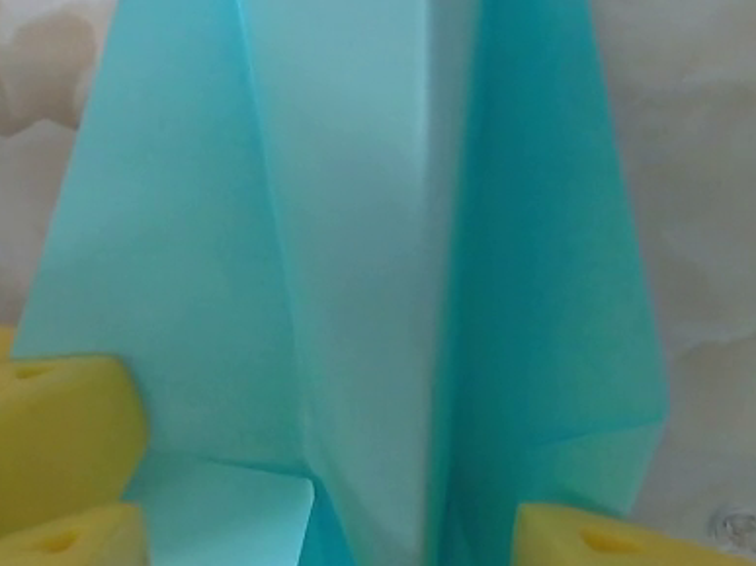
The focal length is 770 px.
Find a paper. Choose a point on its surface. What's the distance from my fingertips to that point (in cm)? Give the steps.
Where the fingertips would meet: pixel (332, 540), depth ≈ 9.3 cm
Paper: pixel (340, 223), depth ≈ 10.3 cm
Ahead = object depth − fingertip depth = 10.3 − 9.3 = 1.0 cm
Right of the fingertips ≈ 0.1 cm
Down from the fingertips ≈ -3.9 cm
Total distance = √(ahead² + right² + down²) = √(1.0² + 0.1² + (-3.9)²) = 4.0 cm
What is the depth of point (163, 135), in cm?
10.4
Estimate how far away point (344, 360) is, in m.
0.103
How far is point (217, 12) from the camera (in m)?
0.108
